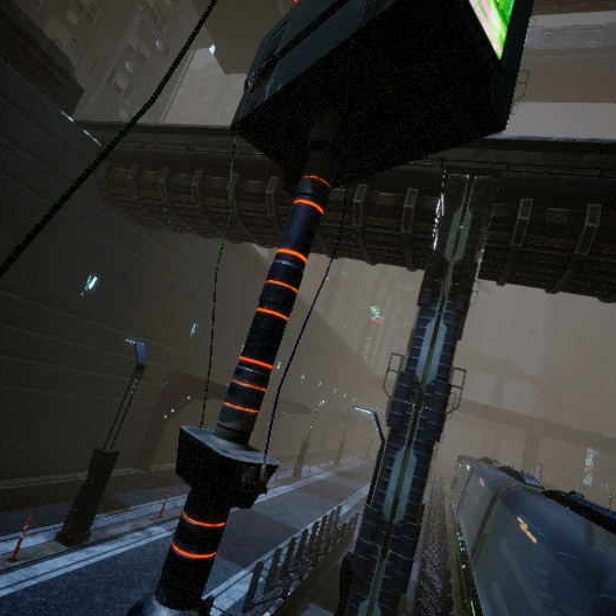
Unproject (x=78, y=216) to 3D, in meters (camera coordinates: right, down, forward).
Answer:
(-8.04, -3.20, 13.80)

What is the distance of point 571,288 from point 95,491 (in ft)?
46.3

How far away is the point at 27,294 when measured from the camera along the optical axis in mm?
12901

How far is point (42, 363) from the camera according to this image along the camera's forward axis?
13599mm

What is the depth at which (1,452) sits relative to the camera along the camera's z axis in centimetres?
1306

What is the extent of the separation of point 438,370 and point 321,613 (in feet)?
25.5

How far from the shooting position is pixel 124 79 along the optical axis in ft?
82.6

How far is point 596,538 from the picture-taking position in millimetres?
37909

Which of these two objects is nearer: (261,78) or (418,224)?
(261,78)

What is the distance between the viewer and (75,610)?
7.90 metres

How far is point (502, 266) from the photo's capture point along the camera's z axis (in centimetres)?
962

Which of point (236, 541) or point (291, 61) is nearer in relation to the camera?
point (291, 61)

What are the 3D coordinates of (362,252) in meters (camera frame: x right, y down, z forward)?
(1.67, -1.65, 11.21)

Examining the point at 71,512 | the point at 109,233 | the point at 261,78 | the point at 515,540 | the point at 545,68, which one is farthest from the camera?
the point at 545,68

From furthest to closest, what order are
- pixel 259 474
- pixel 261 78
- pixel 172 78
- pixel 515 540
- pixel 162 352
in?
pixel 172 78 → pixel 162 352 → pixel 515 540 → pixel 261 78 → pixel 259 474

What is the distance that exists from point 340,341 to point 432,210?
37519 mm

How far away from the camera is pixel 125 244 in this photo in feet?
51.5

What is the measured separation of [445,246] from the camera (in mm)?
9112

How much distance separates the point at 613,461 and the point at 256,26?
72.8 meters

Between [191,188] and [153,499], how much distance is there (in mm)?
11973

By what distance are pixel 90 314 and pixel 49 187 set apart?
4.76 metres

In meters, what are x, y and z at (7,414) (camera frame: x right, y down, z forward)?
(-10.00, 3.60, 13.02)
